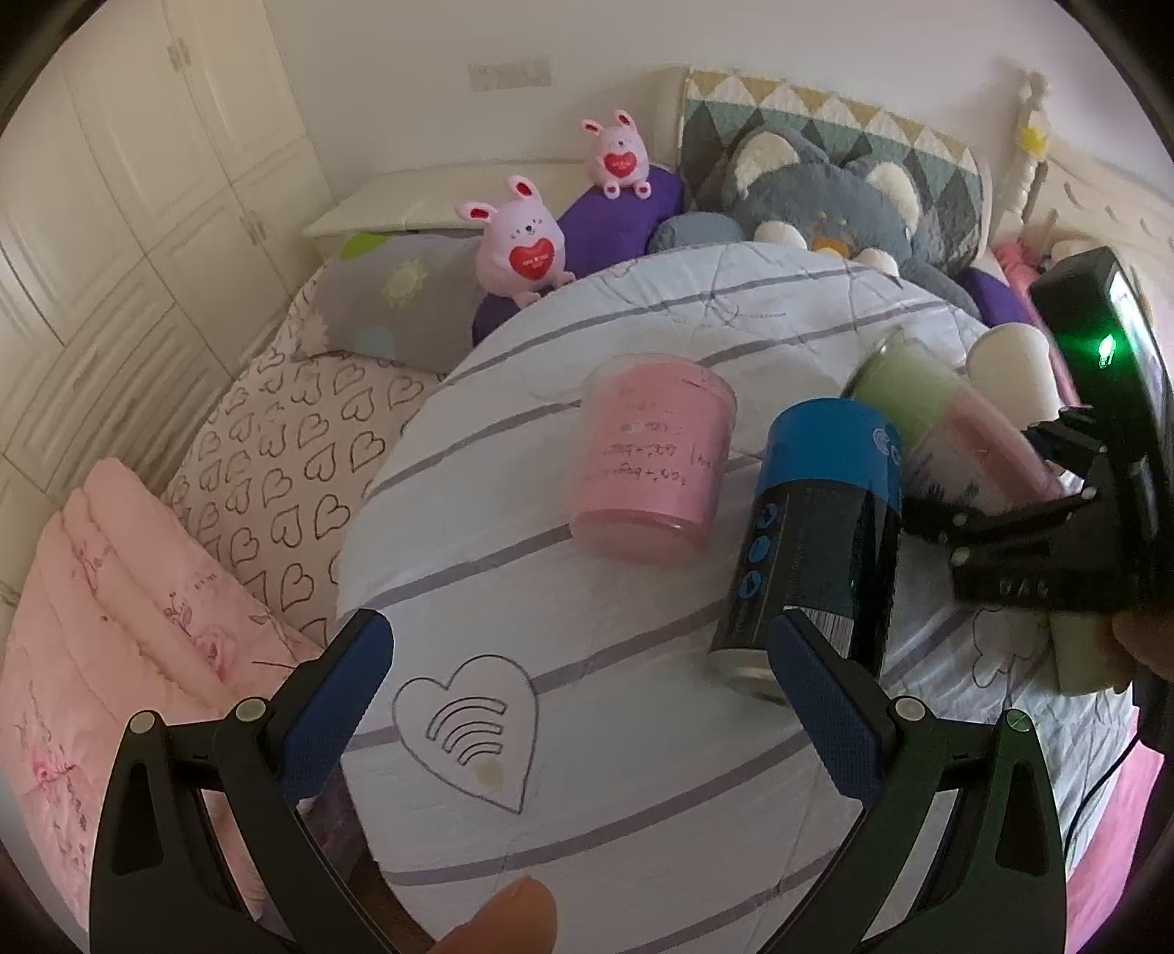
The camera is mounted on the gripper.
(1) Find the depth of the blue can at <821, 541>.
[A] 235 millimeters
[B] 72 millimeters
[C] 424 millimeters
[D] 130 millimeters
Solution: [D]
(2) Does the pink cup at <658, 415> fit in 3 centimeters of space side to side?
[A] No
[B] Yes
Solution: [A]
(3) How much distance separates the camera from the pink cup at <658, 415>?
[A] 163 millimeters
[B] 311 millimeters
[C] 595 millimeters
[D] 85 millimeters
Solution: [A]
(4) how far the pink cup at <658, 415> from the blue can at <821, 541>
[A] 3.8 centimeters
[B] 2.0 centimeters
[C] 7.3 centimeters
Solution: [C]
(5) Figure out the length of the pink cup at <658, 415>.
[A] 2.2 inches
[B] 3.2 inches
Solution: [B]
